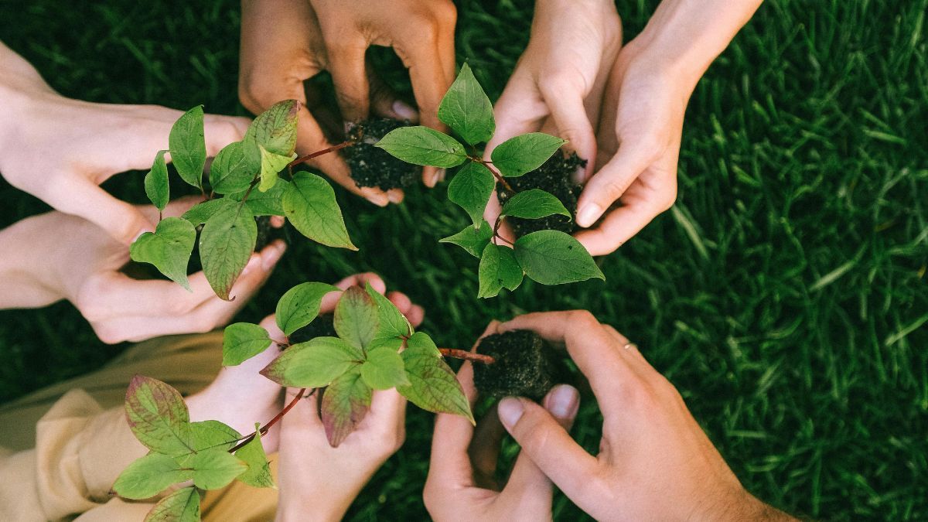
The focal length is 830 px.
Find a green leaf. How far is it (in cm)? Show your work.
Position in the image: (312, 363)
Edge pixels: (261, 374), (360, 351)
Span in pixels = sqrt((360 - 261)^2 + (374 - 351)^2) = 102 px
Physical span: about 4.9 cm
Distance = focal length * physical span / span in pixels = 830 * 4.9 / 102 = 39.9 cm
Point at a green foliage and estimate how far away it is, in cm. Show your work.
Position in the image: (482, 183)
Edge pixels: (440, 107), (555, 283)
Span in pixels = sqrt((555 - 440)^2 + (283 - 107)^2) = 210 px
Physical span: about 11.0 cm
Distance = focal length * physical span / span in pixels = 830 * 11.0 / 210 = 43.5 cm
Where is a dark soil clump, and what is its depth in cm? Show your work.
Position in the image: (553, 185)
Edge pixels: (520, 237), (574, 152)
Span in pixels = sqrt((574 - 520)^2 + (237 - 152)^2) = 101 px
Physical span: about 6.5 cm
Distance = focal length * physical span / span in pixels = 830 * 6.5 / 101 = 53.4 cm
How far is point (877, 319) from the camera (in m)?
0.699
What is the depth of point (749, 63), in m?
0.724
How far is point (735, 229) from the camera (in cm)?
70.3
